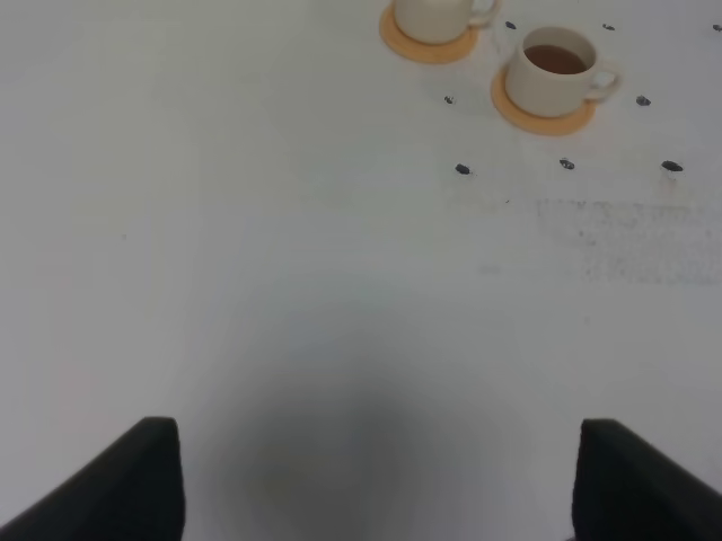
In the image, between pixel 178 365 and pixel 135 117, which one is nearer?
pixel 178 365

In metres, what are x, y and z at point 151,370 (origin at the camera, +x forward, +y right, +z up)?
(0.332, -0.100, -0.050)

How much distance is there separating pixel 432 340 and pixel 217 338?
109 mm

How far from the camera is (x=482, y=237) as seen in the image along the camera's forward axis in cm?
39.4

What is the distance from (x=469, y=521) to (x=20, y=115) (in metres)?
0.353

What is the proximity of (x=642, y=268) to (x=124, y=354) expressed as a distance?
28.1 cm

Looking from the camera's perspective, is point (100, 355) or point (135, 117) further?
point (135, 117)

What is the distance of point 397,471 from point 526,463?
59 mm

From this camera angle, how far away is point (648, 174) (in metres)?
0.433

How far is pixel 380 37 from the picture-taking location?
498 mm

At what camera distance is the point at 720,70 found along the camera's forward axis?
1.649 feet

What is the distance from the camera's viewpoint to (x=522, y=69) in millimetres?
433

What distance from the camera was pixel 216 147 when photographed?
42.4 cm

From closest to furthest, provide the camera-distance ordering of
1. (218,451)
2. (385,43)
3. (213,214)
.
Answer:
(218,451) → (213,214) → (385,43)

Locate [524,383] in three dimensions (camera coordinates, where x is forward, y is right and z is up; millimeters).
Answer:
(340, 81, -58)

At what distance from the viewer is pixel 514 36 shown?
510mm

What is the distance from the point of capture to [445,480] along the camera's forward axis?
309 mm

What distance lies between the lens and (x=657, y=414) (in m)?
0.335

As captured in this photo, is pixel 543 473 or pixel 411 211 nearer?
pixel 543 473

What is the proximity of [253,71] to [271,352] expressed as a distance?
21.8 cm

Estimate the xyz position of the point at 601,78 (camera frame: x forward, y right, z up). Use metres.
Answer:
(0.464, 0.162, 0.126)

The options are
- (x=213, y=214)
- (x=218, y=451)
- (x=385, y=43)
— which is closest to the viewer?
(x=218, y=451)

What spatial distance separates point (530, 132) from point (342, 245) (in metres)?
0.156
